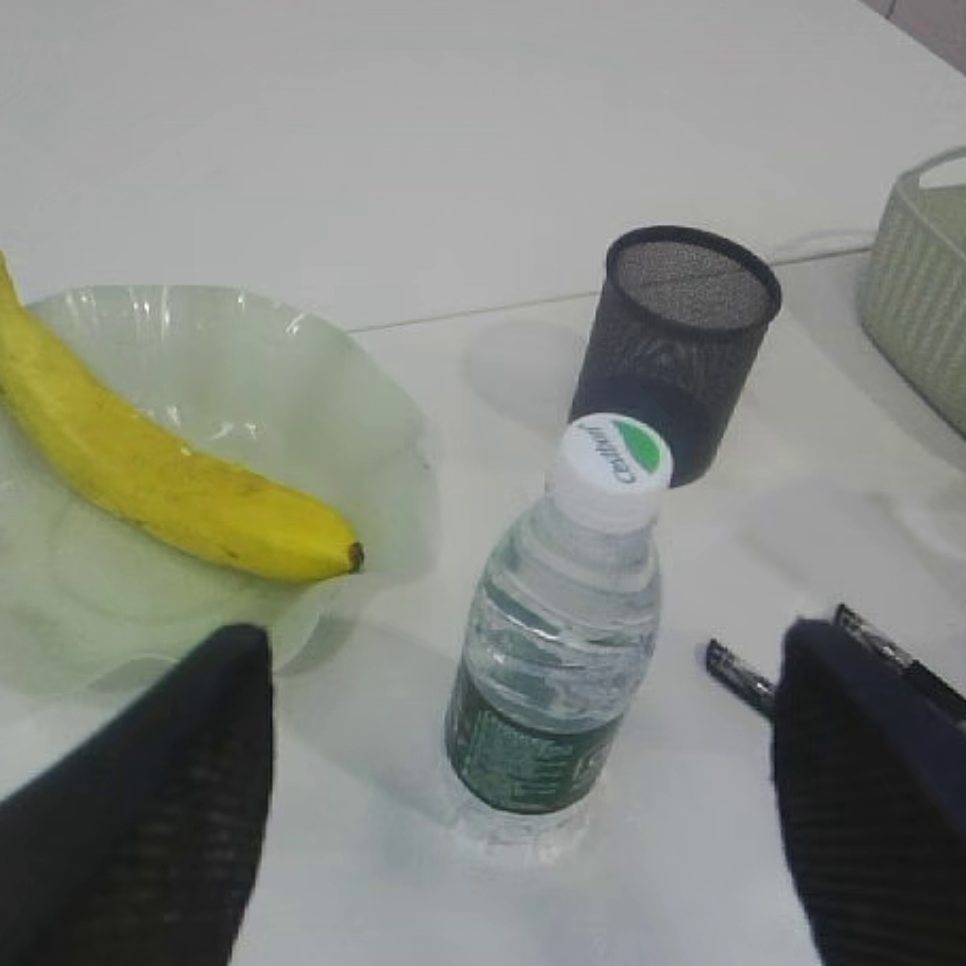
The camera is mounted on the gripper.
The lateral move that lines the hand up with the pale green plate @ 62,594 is 18.3cm left.
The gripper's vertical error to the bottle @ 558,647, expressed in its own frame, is 9.7cm down.
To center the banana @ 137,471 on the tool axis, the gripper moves 15.8cm left and 10.3cm down.
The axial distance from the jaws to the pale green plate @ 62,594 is 26.8cm.
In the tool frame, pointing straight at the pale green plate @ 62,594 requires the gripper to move down.
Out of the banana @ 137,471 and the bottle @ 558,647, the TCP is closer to the bottle.
